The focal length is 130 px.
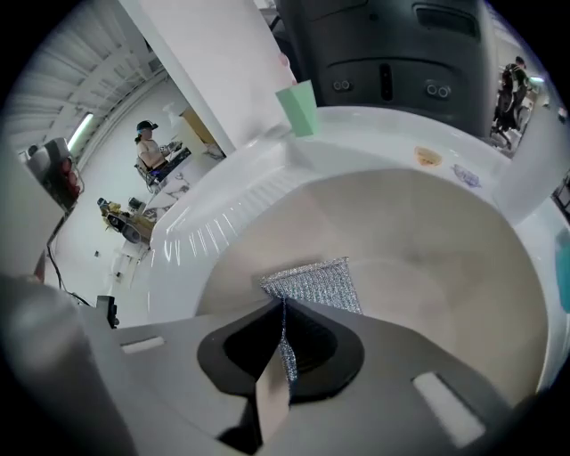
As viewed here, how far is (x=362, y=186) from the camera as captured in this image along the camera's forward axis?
0.414 feet

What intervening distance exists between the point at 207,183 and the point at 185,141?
450 millimetres

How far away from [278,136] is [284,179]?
11.2cm

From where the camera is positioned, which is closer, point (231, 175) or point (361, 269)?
point (361, 269)

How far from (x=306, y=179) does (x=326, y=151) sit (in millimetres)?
62

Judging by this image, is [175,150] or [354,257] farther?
[175,150]

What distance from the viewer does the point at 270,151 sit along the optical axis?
0.269m

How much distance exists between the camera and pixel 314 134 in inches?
8.97

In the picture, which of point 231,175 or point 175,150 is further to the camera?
point 175,150

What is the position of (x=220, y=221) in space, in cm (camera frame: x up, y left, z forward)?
(1.8, 13.3, 25.3)

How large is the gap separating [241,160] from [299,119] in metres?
0.147

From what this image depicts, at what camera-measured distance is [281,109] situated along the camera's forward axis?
0.995 feet

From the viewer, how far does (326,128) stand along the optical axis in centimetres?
21.9

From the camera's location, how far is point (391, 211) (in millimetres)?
126

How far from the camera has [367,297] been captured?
0.134m

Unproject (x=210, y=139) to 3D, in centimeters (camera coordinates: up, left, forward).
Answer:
(45.5, 38.0, 54.1)

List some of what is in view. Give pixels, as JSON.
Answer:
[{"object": "mesh", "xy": [314, 283]}]

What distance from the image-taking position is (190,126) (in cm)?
41.7
